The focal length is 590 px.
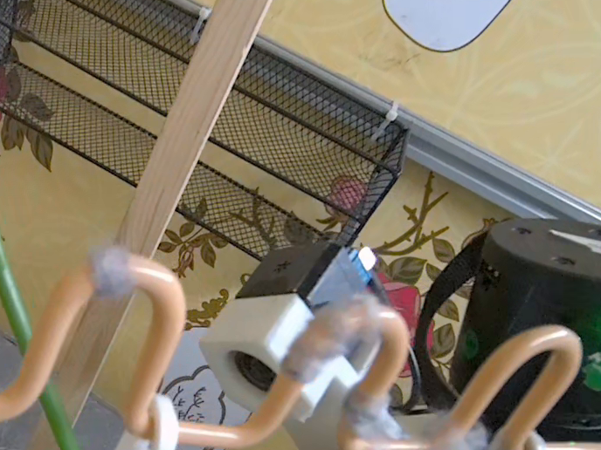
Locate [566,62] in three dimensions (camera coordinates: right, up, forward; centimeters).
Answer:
(21.2, 12.6, 64.5)

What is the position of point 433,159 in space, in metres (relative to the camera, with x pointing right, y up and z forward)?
(0.110, 0.053, 0.628)

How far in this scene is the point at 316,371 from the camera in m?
0.14

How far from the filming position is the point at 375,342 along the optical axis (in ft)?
0.48

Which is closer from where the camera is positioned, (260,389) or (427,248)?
(260,389)

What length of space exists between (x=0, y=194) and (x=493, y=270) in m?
0.63

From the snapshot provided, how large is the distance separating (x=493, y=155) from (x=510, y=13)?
11.5cm

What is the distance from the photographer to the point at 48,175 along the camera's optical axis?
2.243ft

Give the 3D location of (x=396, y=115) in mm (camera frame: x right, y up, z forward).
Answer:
(75, 90, 614)

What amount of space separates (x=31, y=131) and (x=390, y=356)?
647 millimetres

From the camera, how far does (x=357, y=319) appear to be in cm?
14.6

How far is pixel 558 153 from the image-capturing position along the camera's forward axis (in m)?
0.66

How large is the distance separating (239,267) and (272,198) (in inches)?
3.24

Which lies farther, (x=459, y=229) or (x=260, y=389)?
(x=459, y=229)

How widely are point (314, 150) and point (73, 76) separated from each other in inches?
10.90

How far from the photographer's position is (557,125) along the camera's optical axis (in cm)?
65.4

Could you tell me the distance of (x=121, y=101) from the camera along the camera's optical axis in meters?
0.65

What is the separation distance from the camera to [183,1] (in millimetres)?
606

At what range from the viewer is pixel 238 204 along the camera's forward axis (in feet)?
2.21

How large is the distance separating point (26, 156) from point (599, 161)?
22.82 inches
